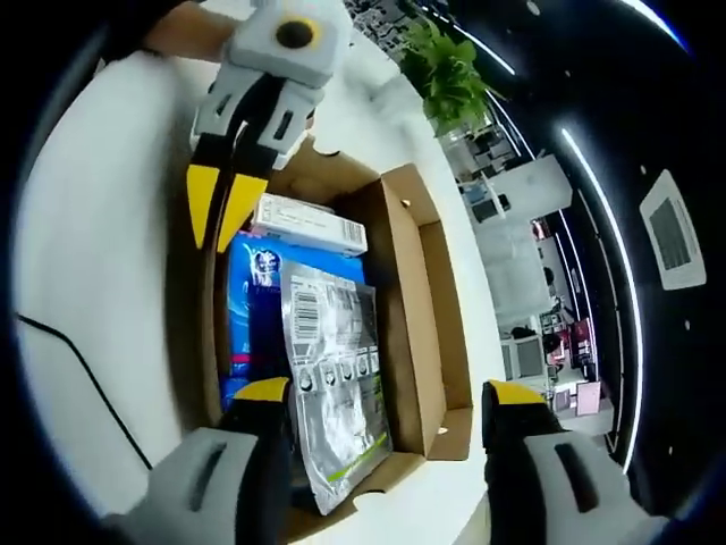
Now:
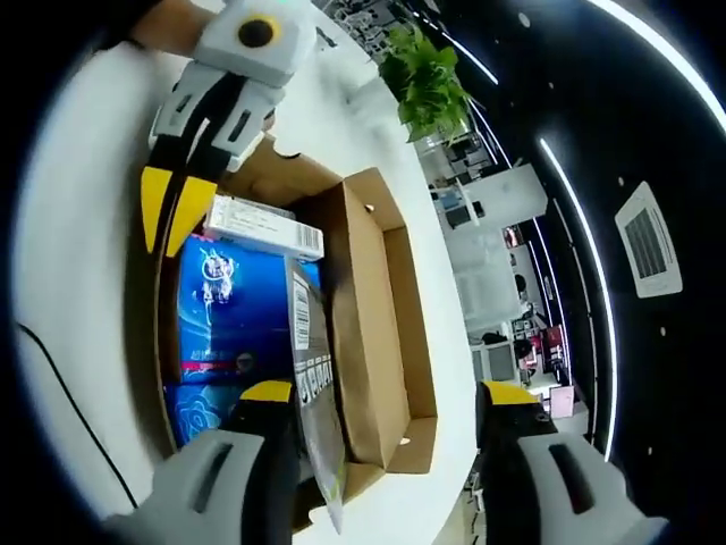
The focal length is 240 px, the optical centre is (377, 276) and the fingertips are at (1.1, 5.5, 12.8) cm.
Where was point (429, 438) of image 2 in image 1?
[465, 428]
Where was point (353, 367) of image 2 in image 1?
[395, 358]
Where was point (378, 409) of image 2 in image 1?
[420, 399]
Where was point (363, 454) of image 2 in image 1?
[406, 443]
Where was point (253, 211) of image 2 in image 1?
[298, 207]
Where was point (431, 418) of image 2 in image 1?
[466, 409]
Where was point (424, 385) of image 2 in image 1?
[461, 376]
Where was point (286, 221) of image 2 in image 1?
[330, 217]
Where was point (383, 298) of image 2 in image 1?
[423, 290]
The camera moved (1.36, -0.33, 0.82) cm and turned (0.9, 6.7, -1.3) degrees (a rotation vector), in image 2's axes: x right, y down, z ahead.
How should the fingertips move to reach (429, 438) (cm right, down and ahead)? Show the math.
Same point in image 1: (465, 428)
Lens distortion: too large to triangulate
Depth ~ 22.2 cm
Right of the camera ~ 5.9 cm
Down from the camera ~ 18.5 cm
From the fingertips = (right, down, depth) - fingertips = (5.9, 18.5, 22.2) - (1.1, 5.5, 12.8) = (4.8, 13.0, 9.4) cm
Would closing now pinch that exact spot? no
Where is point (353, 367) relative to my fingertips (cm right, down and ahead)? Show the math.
Same point in image 1: (395, 358)
Lens distortion: too large to triangulate
Depth ~ 19.3 cm
Right of the camera ~ -2.1 cm
Down from the camera ~ 7.8 cm
From the fingertips = (right, down, depth) - fingertips = (-2.1, 7.8, 19.3) - (1.1, 5.5, 12.8) = (-3.2, 2.3, 6.5) cm
Would closing now pinch that exact spot? no
